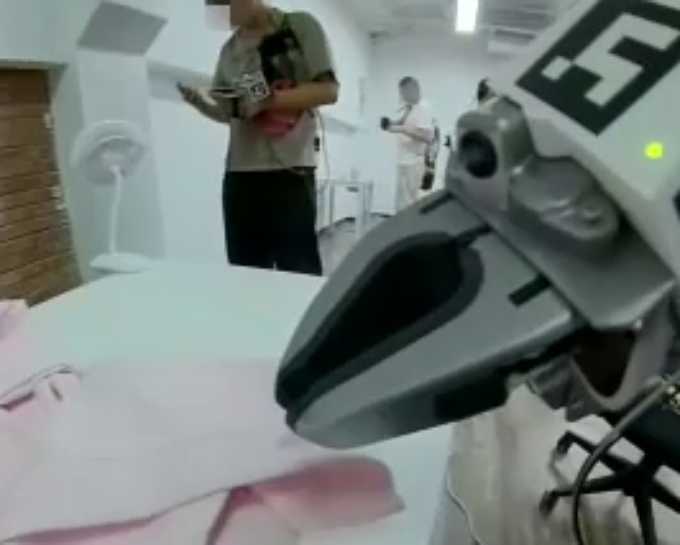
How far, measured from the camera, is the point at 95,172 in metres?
0.688

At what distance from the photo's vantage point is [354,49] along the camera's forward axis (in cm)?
524.9

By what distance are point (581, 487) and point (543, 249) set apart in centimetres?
140.9

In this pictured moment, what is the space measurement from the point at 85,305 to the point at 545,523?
1.410 m

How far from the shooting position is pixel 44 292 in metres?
1.364

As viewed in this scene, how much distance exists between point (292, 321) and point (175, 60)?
82.48 inches

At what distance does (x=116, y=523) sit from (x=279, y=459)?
10.0 centimetres

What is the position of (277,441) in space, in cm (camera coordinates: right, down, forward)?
(-3.7, 10.2, 21.9)

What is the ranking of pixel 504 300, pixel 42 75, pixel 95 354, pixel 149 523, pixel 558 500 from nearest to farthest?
pixel 504 300 → pixel 149 523 → pixel 95 354 → pixel 558 500 → pixel 42 75

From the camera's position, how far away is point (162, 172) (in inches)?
82.39

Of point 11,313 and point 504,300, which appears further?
point 11,313

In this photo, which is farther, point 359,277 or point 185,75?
point 185,75

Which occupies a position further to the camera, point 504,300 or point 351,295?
point 351,295

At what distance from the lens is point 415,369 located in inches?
4.84

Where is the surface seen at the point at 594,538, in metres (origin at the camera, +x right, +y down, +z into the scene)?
(0.877, 0.766, 0.981)

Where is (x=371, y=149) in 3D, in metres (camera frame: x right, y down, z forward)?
(0.474, -1.764, 5.849)

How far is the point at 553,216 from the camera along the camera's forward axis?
0.404 ft

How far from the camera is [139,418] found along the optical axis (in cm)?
22.6

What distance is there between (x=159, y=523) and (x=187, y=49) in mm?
2473

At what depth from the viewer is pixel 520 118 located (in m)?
0.130

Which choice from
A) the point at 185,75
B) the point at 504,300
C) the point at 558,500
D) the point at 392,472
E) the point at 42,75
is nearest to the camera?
the point at 504,300

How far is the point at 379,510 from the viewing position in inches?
7.21

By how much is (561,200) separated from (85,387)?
12.64 inches
